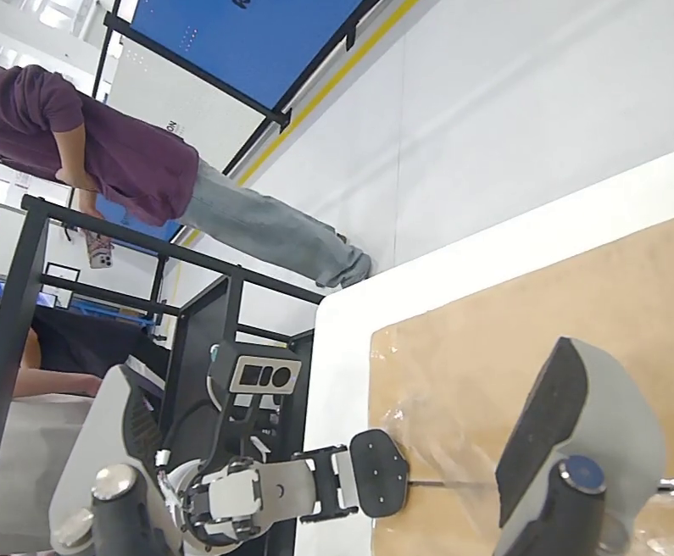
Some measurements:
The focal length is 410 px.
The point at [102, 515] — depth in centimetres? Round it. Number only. 7
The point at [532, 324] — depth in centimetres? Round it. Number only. 23
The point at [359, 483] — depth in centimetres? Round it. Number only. 27
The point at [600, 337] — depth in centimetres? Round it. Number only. 20
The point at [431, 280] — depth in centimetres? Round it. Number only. 54
